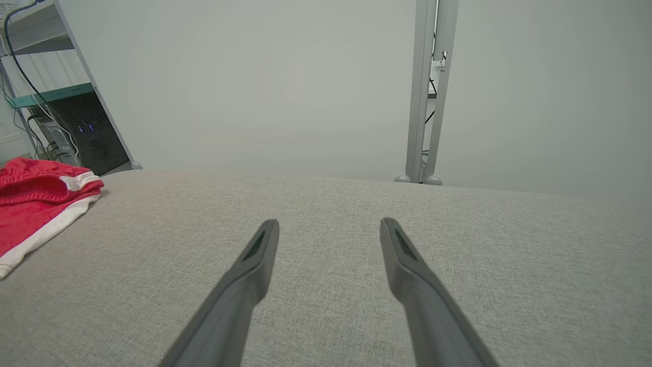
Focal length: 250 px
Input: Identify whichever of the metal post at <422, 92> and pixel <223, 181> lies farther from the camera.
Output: the metal post at <422, 92>
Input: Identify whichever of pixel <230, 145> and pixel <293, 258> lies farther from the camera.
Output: pixel <230, 145>
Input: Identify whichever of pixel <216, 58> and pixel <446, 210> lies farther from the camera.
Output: pixel <216, 58>
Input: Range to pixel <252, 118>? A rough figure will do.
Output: about 68 centimetres
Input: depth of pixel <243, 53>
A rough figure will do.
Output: about 59 centimetres
